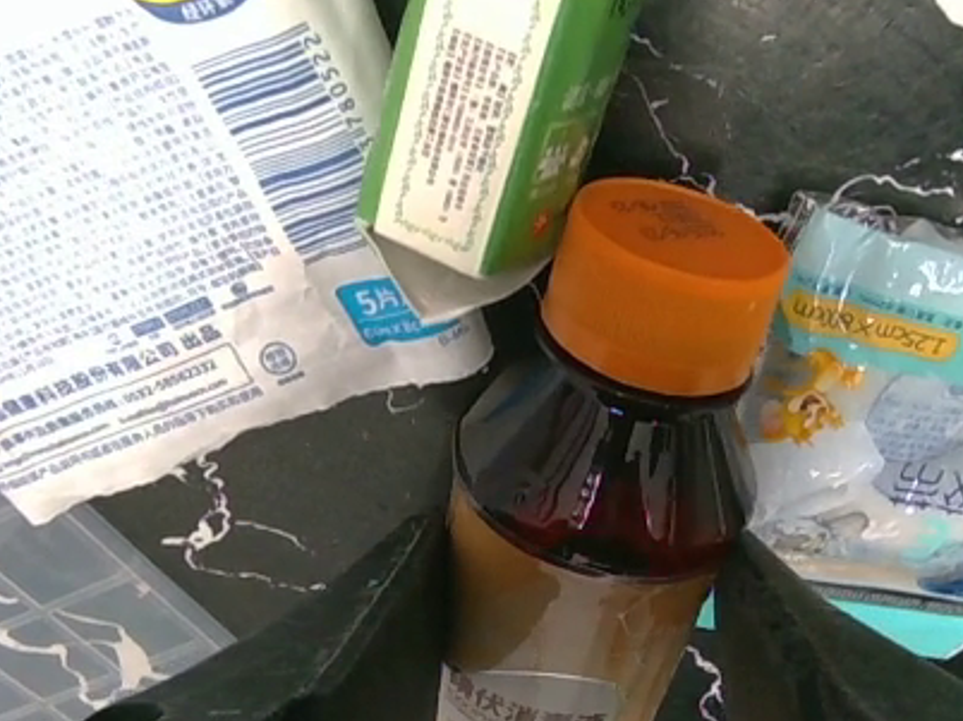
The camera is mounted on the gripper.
<question>If the left and right halves of the photo were swapped, would the orange cap at pixel (667, 276) end up in the right half?</question>
<answer>no</answer>
<question>If a loop walks image rows from top to bottom, which of the orange cap at pixel (667, 276) or the bottle at pixel (602, 497) does it hit first?</question>
<answer>the orange cap</answer>
